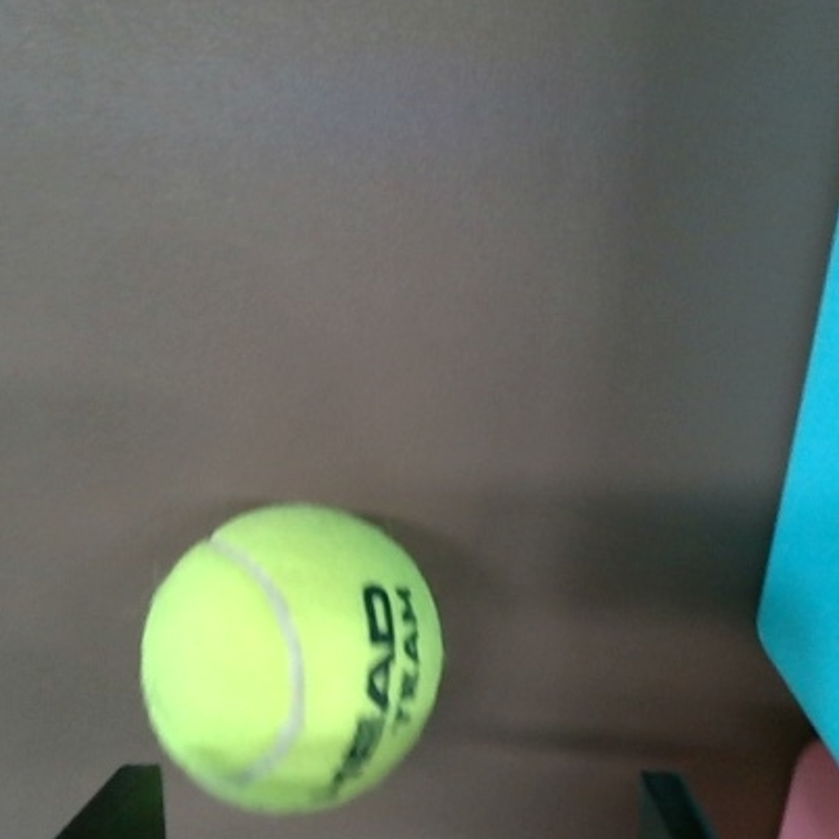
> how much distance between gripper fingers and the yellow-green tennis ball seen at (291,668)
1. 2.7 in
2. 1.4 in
2. 1.4 in
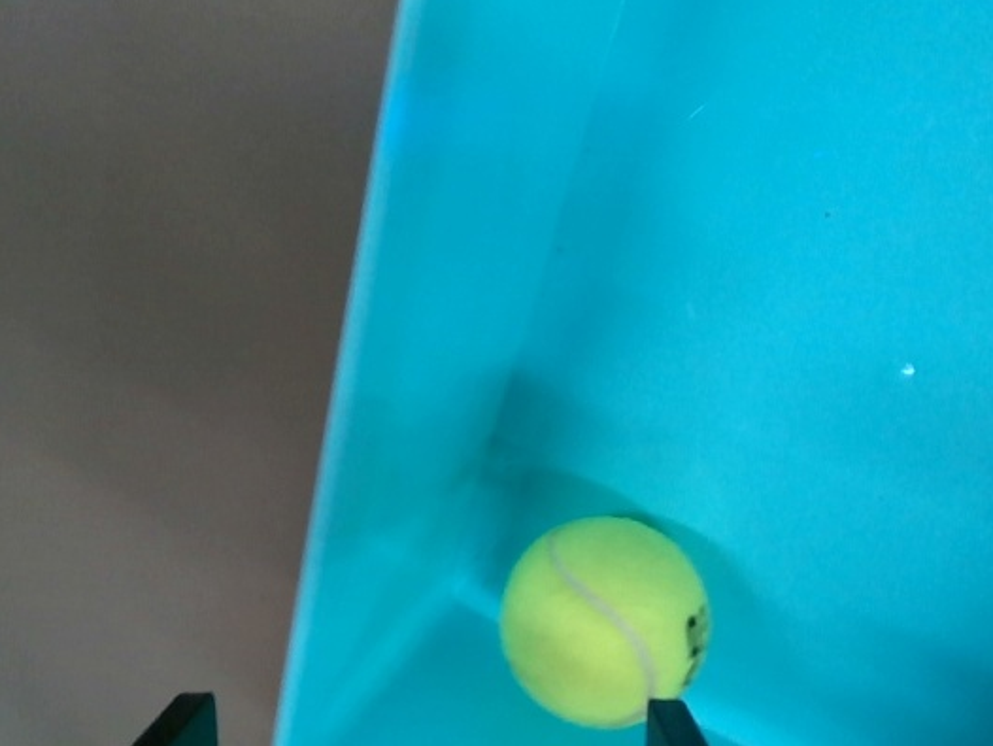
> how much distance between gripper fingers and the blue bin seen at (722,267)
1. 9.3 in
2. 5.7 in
2. 5.7 in
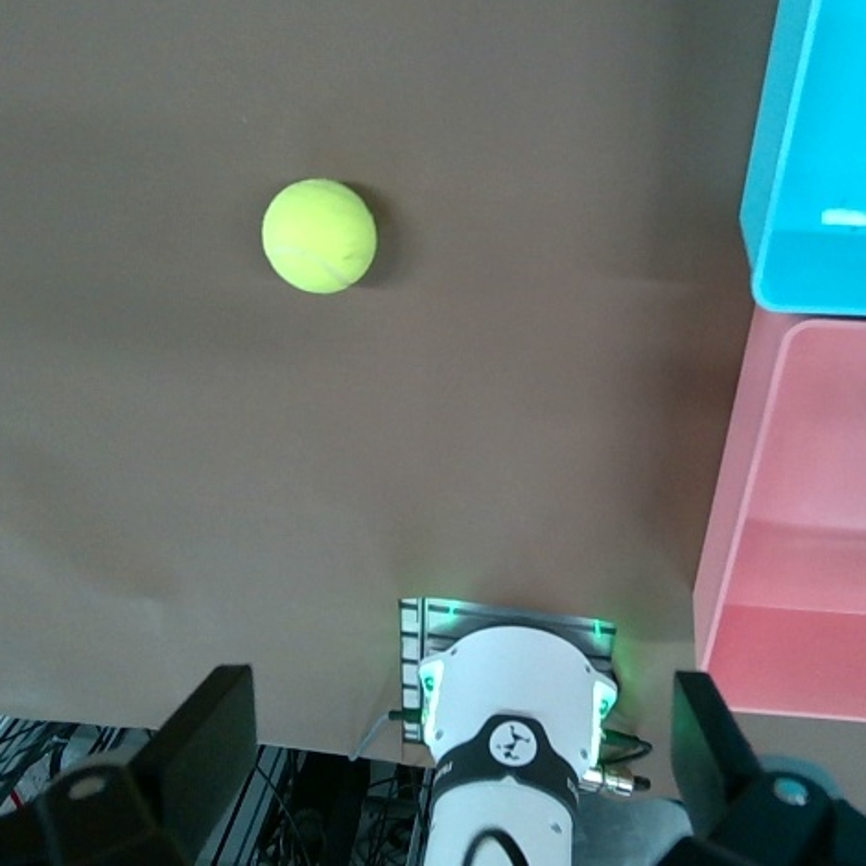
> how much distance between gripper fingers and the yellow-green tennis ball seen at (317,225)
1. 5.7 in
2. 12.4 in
2. 12.4 in
